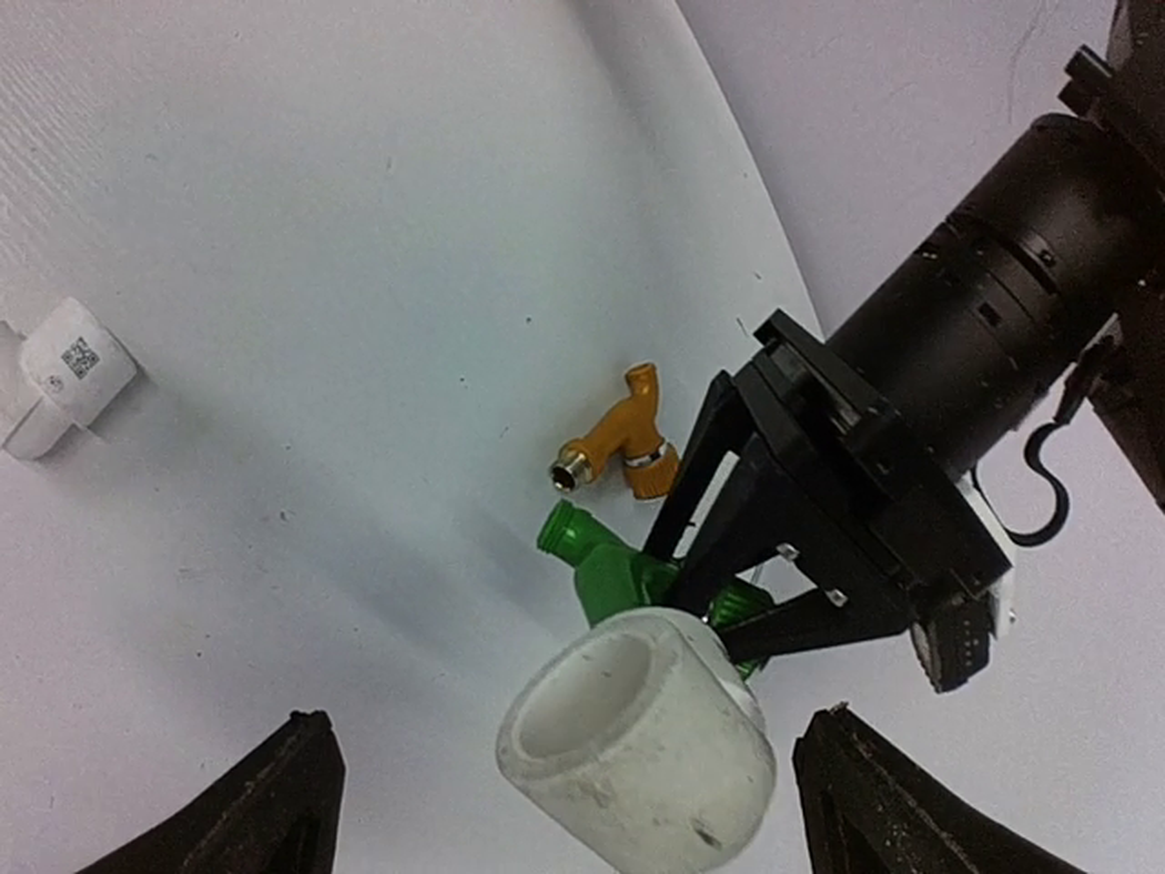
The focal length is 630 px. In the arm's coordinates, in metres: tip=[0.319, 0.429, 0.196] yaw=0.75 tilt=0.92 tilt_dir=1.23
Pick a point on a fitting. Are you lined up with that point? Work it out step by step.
Fitting: at (625, 432)
Spot straight below the gripper: (583, 751)
Gap right in the picture ≈ 0.247 m
Gap up in the picture ≈ 0.029 m
Picture right, in the arm's axes = (cos(yaw), sin(yaw)) = (cos(0.75), sin(0.75)) = (0.732, 0.682)
Picture up, in the arm's axes = (-sin(yaw), cos(yaw)) = (-0.682, 0.732)
Move = gap right × picture right + gap up × picture up = 0.247 × (0.732, 0.682) + 0.029 × (-0.682, 0.732) = (0.161, 0.190) m
Goal = tip + move = (0.319, 0.429) + (0.161, 0.190) = (0.480, 0.619) m
Distance to move = √(0.161² + 0.190²) = 0.249 m
Lined up (within 0.02 m)? 0.249 ≥ 0.02, so no
